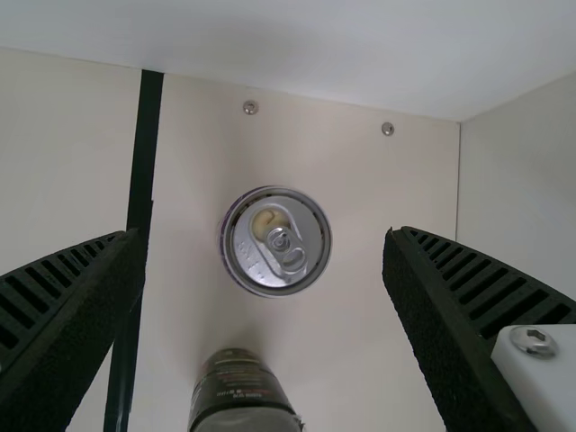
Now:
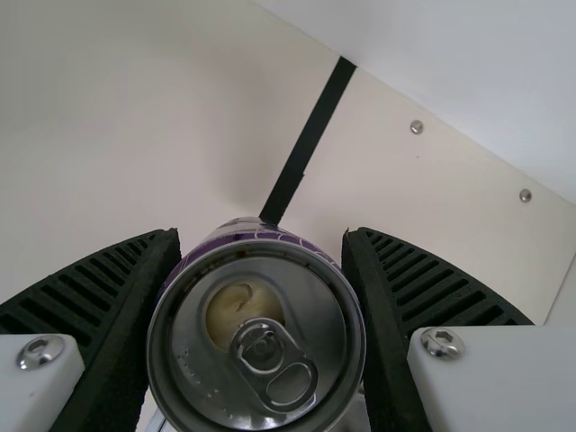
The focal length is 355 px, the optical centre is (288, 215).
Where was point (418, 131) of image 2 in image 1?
[253, 111]
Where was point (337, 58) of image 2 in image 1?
[140, 73]
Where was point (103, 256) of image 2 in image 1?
on the gripper
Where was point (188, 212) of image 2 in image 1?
hidden
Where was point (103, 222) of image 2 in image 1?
out of view
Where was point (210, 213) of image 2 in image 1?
hidden
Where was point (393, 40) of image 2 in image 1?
[165, 37]
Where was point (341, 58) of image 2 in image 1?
[143, 71]
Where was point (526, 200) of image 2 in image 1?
[390, 132]
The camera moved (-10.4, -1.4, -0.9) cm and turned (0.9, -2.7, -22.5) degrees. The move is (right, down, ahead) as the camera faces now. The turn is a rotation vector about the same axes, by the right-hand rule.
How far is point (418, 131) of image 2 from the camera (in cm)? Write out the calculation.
Match in image 1: (253, 111)
Lens distortion: small
With the camera's turn undone = (253, 111) rotated by (-0.9, 2.7, 22.5) degrees = (311, 115)
Disparity in x = 311 - 418 = -107 px
Pixels from centre = 311 - 288 = 23 px
Depth = (focal length * move right - pixels from centre * move ahead) / disparity = (355 * (-10.4) - 23 * (-0.9)) / (-107) = (-3692 - (-20.7)) / (-107) = -3671.3 / (-107) = 34.3 cm
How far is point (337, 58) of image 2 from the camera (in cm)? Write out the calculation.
Match in image 1: (140, 73)
Lens distortion: small
With the camera's turn undone = (140, 73) rotated by (-0.9, 2.7, 22.5) degrees = (222, 40)
Disparity in x = 222 - 337 = -115 px
Pixels from centre = 222 - 288 = -66 px
Depth = (focal length * move right - pixels from centre * move ahead) / disparity = (355 * (-10.4) - (-66) * (-0.9)) / (-115) = (-3692 - 59.4) / (-115) = -3751.4 / (-115) = 32.6 cm
